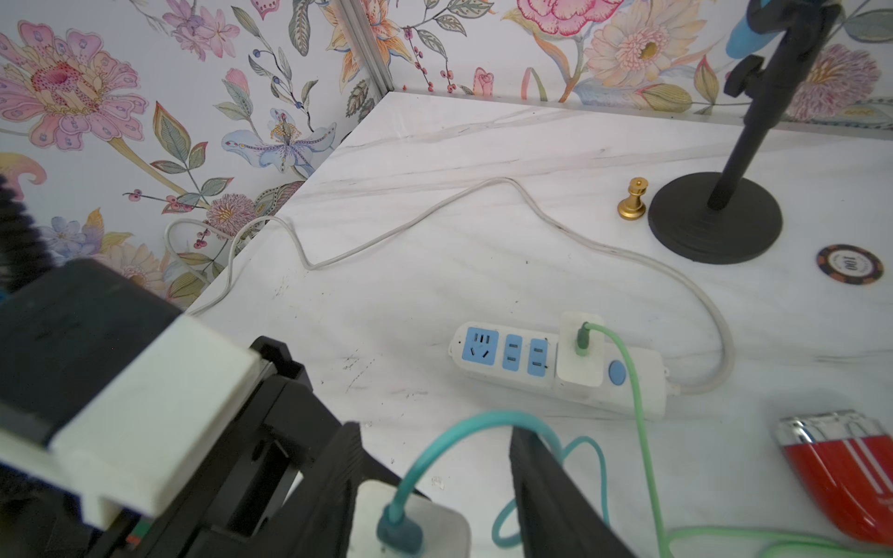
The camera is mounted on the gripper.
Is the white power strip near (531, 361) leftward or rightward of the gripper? Right
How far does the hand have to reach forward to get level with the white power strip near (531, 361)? 6.6 inches
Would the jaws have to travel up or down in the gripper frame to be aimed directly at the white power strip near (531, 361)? Down
